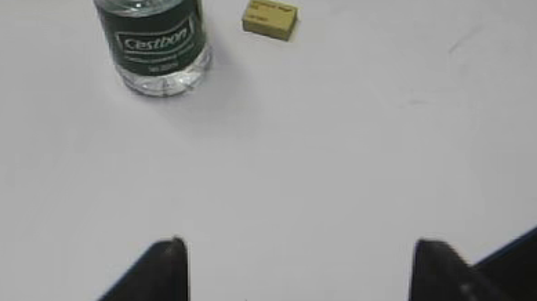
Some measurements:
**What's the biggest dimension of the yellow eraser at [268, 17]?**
Maybe 1.3 inches.

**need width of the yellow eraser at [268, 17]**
About 0.9 inches, judging by the image.

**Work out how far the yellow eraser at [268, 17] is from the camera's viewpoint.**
Its depth is about 17.2 inches.

